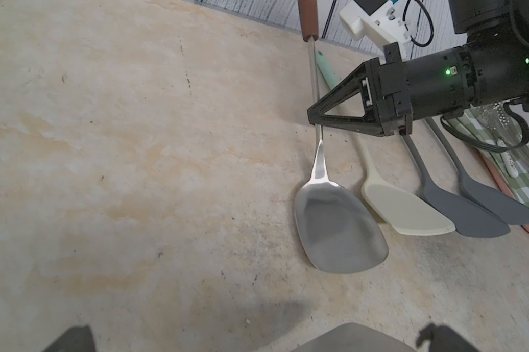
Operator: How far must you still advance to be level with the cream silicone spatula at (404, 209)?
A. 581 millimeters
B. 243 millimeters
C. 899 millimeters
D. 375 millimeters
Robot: B
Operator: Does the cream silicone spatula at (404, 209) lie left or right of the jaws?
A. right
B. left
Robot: A
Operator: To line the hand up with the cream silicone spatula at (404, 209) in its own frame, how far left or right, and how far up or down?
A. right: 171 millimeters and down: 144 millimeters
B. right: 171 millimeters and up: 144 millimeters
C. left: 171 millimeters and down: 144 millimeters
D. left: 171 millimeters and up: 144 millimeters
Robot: A
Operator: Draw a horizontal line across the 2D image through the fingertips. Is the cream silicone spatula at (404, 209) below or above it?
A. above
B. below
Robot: A
